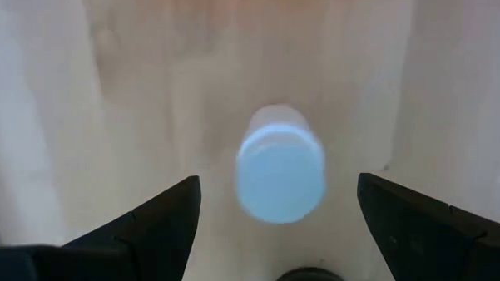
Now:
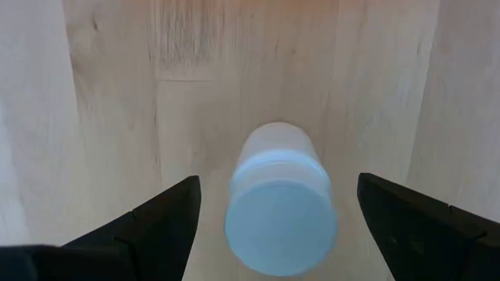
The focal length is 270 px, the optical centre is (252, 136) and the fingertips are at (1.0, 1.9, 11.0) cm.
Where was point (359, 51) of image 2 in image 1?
[345, 43]
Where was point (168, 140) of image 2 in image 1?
[181, 128]
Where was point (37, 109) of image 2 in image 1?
[64, 104]
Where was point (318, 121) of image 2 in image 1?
[312, 105]
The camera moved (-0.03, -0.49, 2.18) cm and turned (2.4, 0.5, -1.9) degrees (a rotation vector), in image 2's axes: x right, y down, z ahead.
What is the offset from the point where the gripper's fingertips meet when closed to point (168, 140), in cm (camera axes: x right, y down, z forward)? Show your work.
In image 1: (181, 128)
Lens distortion: small
Corrected for the turn = (181, 128) rotated by (-2.4, -0.5, 1.9) degrees = (179, 137)
Parallax in x = 179 - 168 = 11 px
Pixels from centre = 179 - 252 = -73 px
Depth = (focal length × move right - pixels from centre × move ahead) / parallax = (270 × (-0.03) - (-73) × 2.18) / 11 = (-8.1 - (-159.14)) / 11 = 151.04 / 11 = 13.7 cm
Right of the camera = (x - centre x) × depth / focal length = (168 - 252) × 13.7 / 270 = -4.3 cm
Down from the camera = (y - centre y) × depth / focal length = (140 - 136) × 13.7 / 270 = 0.2 cm
From the fingertips = (right, down, depth) - fingertips = (-4.3, 0.2, 13.7) - (1.0, 1.9, 11.0) = (-5.3, -1.7, 2.7) cm
Between the fingers? no
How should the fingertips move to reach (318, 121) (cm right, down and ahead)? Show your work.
In image 1: (312, 105)
Lens distortion: small
Corrected for the turn = (312, 105) rotated by (-2.4, -0.5, 1.9) degrees = (310, 118)
Parallax in x = 310 - 318 = -8 px, too small to triangulate
Depth by eye ≈ 13.4 cm
Right of the camera = (x - centre x) × depth / focal length = (318 - 252) × 13.4 / 270 = 3.3 cm
Down from the camera = (y - centre y) × depth / focal length = (121 - 136) × 13.4 / 270 = -0.7 cm
From the fingertips = (right, down, depth) - fingertips = (3.3, -0.7, 13.4) - (1.0, 1.9, 11.0) = (2.3, -2.6, 2.4) cm
Between the fingers? no
